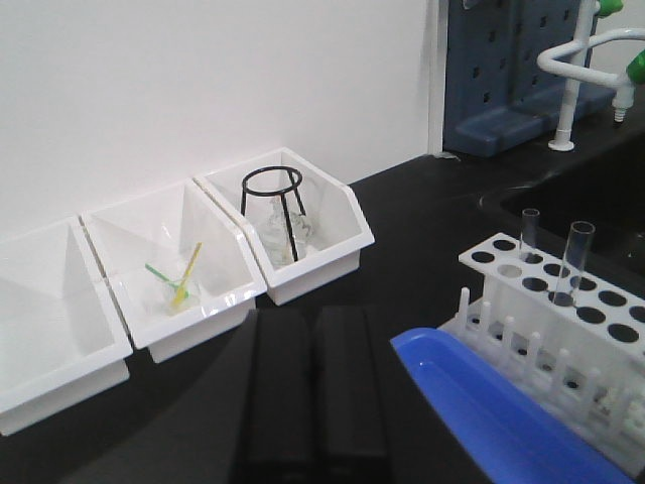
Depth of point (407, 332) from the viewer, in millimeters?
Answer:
528 millimeters
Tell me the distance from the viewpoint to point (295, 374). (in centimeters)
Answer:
10.0 centimeters
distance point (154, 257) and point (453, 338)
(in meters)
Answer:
0.429 meters
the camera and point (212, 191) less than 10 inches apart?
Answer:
nope
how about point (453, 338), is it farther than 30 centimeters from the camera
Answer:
yep
